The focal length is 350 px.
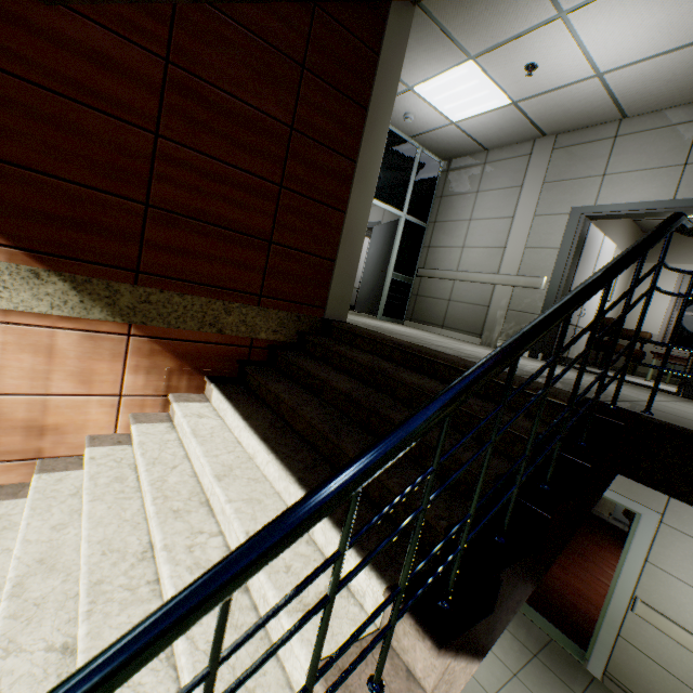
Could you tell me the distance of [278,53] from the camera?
2867 mm

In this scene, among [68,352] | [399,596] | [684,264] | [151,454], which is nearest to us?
[399,596]

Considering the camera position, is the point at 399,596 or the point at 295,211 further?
the point at 295,211

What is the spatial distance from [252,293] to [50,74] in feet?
6.16

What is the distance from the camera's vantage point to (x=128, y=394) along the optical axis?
2818 mm

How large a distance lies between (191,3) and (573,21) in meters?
3.45

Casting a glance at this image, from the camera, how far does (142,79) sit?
7.90 ft

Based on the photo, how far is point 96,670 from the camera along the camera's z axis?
0.54m

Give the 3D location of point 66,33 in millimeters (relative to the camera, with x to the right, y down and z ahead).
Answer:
(-1737, -1945, 2150)

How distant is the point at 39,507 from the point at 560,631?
6130 millimetres

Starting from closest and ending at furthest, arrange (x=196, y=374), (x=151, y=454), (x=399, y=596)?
(x=399, y=596)
(x=151, y=454)
(x=196, y=374)

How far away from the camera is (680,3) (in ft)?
9.67

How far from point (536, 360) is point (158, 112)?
504 centimetres

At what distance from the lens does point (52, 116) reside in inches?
86.6

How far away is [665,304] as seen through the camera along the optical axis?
7797 mm

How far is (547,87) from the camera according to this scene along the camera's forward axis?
424cm

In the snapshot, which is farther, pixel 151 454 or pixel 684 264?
pixel 684 264

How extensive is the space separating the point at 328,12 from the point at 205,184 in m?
1.90

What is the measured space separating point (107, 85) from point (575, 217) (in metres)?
5.41

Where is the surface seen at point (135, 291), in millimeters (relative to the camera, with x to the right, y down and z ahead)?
(-1613, -419, 2654)

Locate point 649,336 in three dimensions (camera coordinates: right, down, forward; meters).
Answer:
(6.38, -0.22, 7.30)

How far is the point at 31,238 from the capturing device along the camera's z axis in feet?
7.47

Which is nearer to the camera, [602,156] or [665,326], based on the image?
[602,156]
